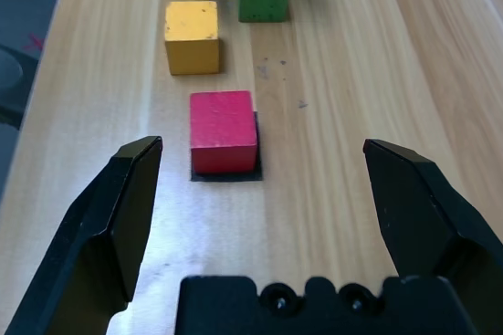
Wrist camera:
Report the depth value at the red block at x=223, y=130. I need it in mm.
219 mm from the camera.
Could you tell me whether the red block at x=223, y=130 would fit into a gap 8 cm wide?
yes
